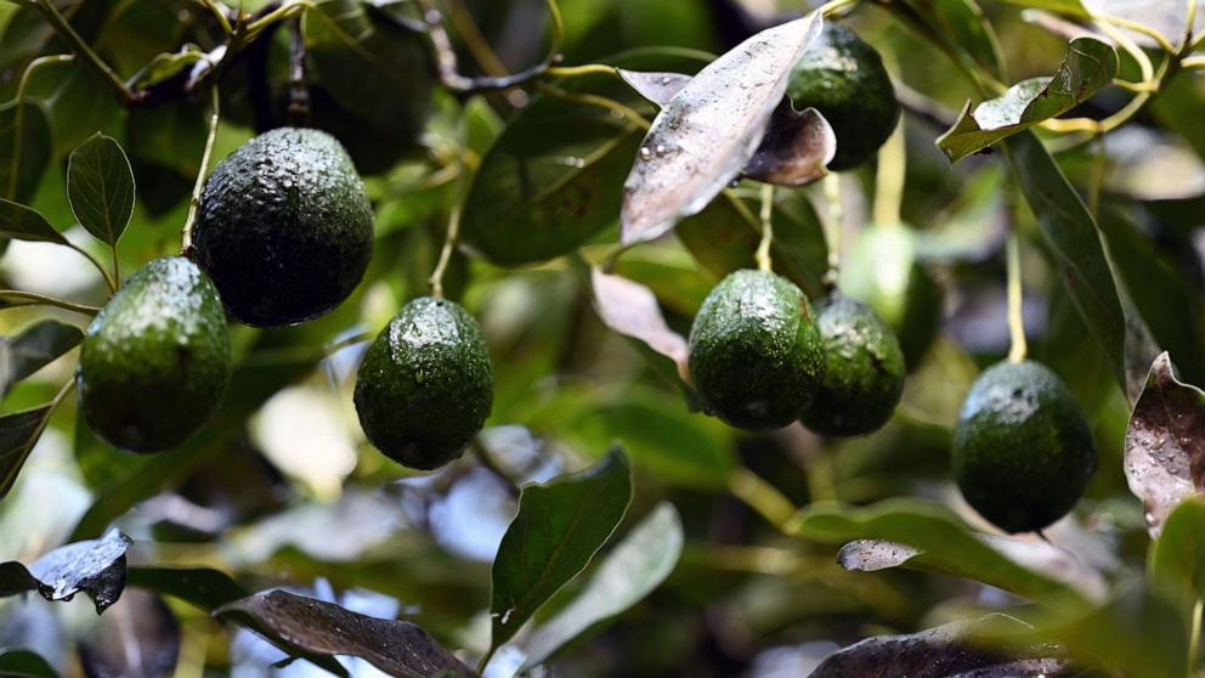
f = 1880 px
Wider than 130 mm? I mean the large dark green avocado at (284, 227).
No
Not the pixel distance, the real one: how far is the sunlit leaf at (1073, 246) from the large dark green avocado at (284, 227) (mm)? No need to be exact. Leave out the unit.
391
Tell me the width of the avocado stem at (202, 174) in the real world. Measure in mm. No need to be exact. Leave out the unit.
5
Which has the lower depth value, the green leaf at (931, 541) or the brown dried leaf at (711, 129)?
brown dried leaf
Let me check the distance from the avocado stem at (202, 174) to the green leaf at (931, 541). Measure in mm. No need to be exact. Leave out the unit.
445
